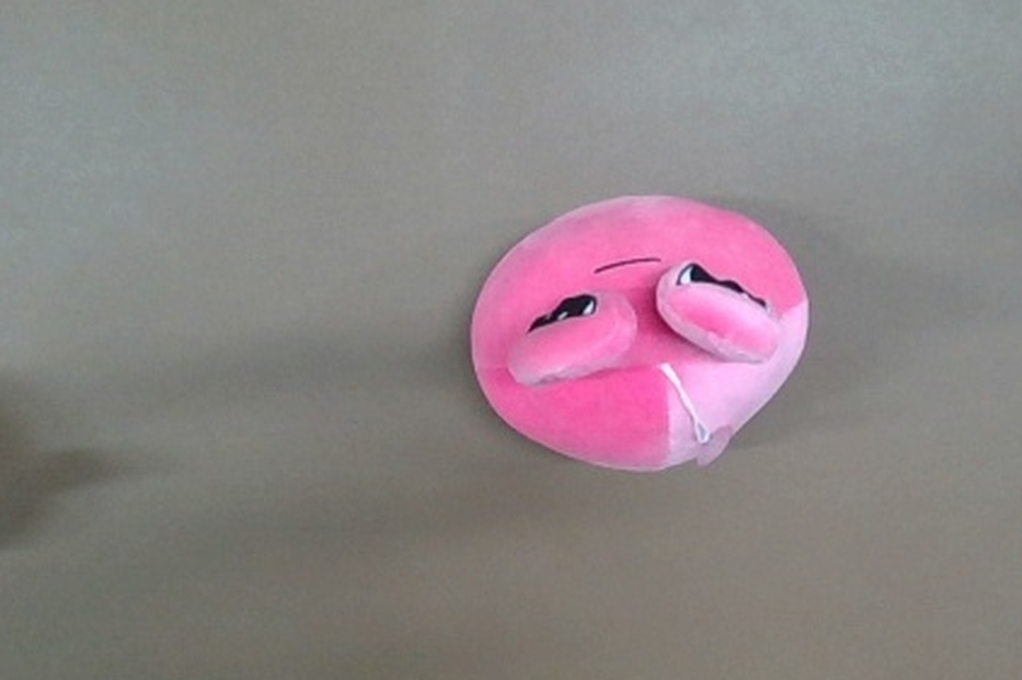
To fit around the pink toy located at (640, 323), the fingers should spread 186 mm.
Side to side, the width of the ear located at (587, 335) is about 58 mm.
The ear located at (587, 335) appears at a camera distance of 414 mm.
